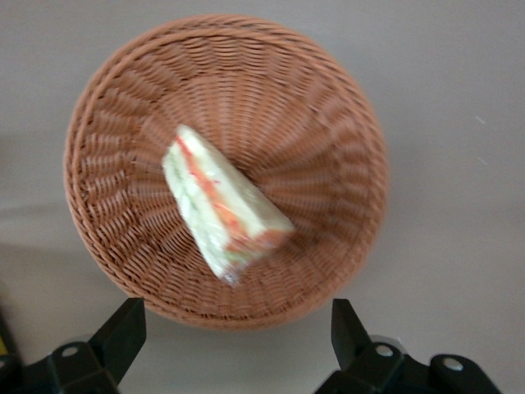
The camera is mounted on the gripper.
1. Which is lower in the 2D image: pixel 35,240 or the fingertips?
The fingertips
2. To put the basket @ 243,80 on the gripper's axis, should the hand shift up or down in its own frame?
Up
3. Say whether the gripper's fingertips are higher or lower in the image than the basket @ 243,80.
Lower
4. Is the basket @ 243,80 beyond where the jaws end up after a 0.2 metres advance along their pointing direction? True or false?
False
